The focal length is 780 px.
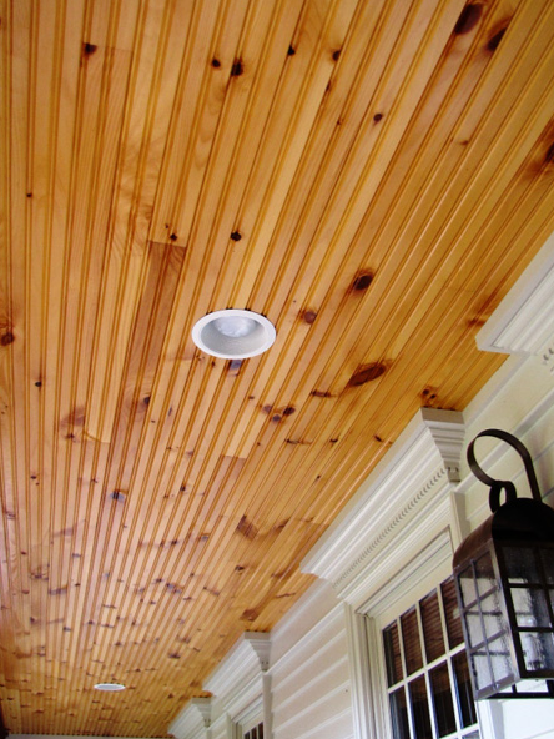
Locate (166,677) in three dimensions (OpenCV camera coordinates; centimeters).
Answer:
(-81, 226, 589)

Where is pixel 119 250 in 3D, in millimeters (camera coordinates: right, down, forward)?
(-413, -312, 2041)

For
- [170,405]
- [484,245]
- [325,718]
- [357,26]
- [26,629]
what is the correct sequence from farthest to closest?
[26,629], [325,718], [170,405], [484,245], [357,26]

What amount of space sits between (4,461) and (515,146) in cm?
214

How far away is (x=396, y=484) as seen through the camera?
9.89ft

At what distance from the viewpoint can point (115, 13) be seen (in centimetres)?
148

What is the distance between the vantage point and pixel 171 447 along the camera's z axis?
292 cm

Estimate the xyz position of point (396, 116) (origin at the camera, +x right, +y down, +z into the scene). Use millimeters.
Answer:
(265, -561, 1716)

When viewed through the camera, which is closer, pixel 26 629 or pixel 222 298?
pixel 222 298

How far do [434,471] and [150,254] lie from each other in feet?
4.48

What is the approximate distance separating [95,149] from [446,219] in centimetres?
88

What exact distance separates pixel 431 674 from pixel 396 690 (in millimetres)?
378

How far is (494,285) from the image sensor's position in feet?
7.21

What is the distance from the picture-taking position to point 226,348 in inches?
94.7

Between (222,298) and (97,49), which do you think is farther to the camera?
(222,298)

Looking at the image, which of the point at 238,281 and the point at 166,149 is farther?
the point at 238,281

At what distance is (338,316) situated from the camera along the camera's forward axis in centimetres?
230

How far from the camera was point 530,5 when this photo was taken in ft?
4.94

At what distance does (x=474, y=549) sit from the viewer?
2200 millimetres

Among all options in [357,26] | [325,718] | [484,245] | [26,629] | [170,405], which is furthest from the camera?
[26,629]

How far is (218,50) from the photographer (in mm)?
1566

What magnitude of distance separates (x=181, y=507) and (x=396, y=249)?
1.73 metres

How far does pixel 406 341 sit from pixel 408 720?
5.60ft
